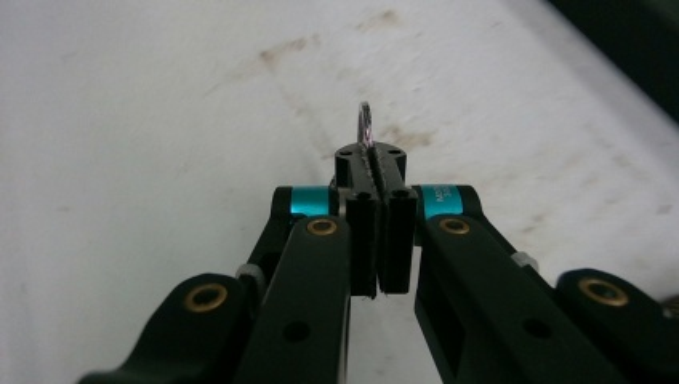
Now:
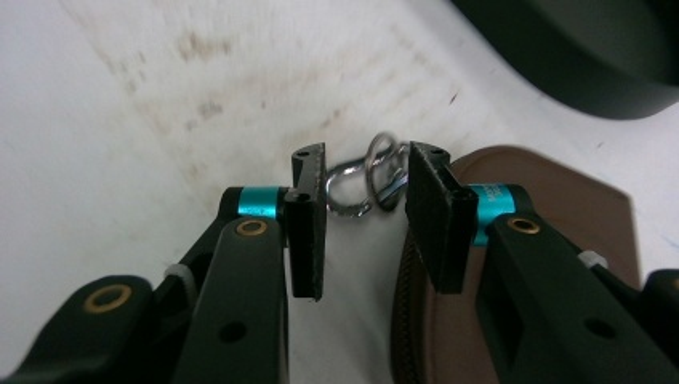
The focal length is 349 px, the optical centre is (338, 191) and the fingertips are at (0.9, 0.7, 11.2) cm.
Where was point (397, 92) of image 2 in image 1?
[601, 197]
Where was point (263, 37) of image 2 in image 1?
[460, 132]
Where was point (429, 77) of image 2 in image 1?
[634, 182]
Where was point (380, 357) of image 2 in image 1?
out of view
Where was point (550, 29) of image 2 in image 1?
out of view
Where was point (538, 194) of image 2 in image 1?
out of view
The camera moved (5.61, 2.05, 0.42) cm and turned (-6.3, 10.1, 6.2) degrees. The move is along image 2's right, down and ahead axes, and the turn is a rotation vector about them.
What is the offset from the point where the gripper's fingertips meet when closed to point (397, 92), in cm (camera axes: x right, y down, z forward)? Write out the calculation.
Same point in image 1: (601, 197)
Lens distortion: small
Without the rotation = (601, 197) rotated by (6.3, -10.1, -6.2) degrees = (514, 137)
Shift in x = 514 - 397 = 117 px
Pixels from centre = 514 - 338 = 176 px
Depth = (focal length * move right - pixels from centre * move ahead) / shift = (349 * 5.61 - 176 * 0.42) / 117 = (1957.89 - 73.92) / 117 = 1883.97 / 117 = 16.1 cm
Right of the camera = (x - centre x) * depth / focal length = (397 - 338) * 16.1 / 349 = 2.7 cm
Down from the camera = (y - centre y) * depth / focal length = (92 - 191) * 16.1 / 349 = -4.6 cm
From the fingertips = (right, down, depth) - fingertips = (2.7, -4.6, 16.1) - (0.9, 0.7, 11.2) = (1.8, -5.3, 4.9) cm
Between the fingers? no
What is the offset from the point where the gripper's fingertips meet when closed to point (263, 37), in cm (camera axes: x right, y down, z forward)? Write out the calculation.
Same point in image 1: (460, 132)
Lens distortion: small
Without the rotation = (460, 132) rotated by (6.3, -10.1, -6.2) degrees = (388, 86)
Shift in x = 388 - 263 = 125 px
Pixels from centre = 388 - 338 = 50 px
Depth = (focal length * move right - pixels from centre * move ahead) / shift = (349 * 5.61 - 50 * 0.42) / 125 = (1957.89 - 21) / 125 = 1936.89 / 125 = 15.5 cm
Right of the camera = (x - centre x) * depth / focal length = (263 - 338) * 15.5 / 349 = -3.3 cm
Down from the camera = (y - centre y) * depth / focal length = (37 - 191) * 15.5 / 349 = -6.8 cm
From the fingertips = (right, down, depth) - fingertips = (-3.3, -6.8, 15.5) - (0.9, 0.7, 11.2) = (-4.2, -7.5, 4.3) cm
Between the fingers? no
